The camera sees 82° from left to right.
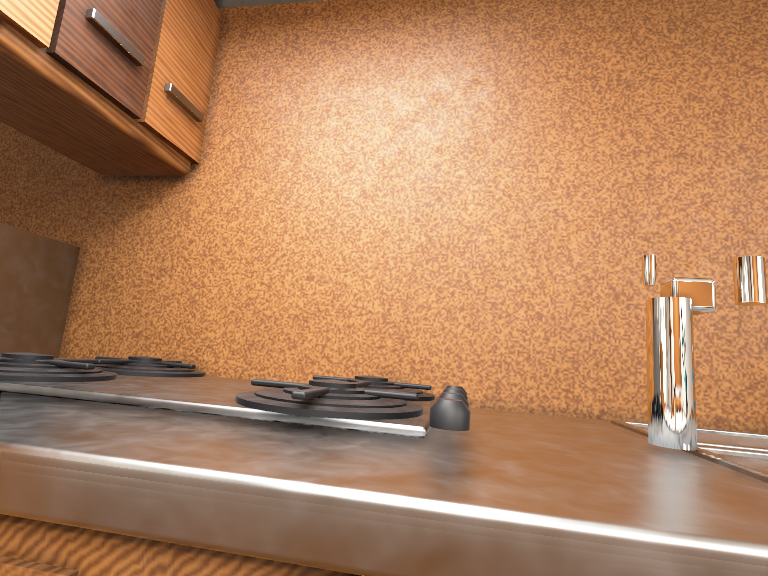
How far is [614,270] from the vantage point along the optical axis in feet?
4.152

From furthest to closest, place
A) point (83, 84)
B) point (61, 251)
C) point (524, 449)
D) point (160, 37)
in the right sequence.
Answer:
point (61, 251), point (160, 37), point (83, 84), point (524, 449)

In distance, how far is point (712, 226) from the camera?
1.241 m

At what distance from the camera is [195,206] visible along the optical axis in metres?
1.539

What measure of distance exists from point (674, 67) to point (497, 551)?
1.535 m

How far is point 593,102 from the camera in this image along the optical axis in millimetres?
1361

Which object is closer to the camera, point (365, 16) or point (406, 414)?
point (406, 414)

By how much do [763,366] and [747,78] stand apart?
83.6 cm

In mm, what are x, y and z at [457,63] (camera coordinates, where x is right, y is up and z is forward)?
(244, 745, 1462)

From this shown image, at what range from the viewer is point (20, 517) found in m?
0.473

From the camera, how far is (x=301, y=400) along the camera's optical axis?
0.694 metres

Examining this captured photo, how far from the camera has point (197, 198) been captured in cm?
154.3

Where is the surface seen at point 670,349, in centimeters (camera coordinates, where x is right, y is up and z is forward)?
(48.3, -10.4, 74.2)

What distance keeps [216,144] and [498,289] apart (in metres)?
1.100

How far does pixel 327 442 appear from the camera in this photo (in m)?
0.594

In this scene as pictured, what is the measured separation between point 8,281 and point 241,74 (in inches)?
40.03

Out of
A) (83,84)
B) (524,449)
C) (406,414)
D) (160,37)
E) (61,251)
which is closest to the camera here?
(524,449)

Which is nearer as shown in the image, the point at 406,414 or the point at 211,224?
the point at 406,414

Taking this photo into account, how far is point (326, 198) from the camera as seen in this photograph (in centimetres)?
145.9

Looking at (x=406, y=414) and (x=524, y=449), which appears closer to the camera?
(x=524, y=449)

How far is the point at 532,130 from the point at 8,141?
197.8cm

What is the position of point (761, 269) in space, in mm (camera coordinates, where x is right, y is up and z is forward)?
(643, 32, 750)

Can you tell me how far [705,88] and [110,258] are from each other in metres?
2.003
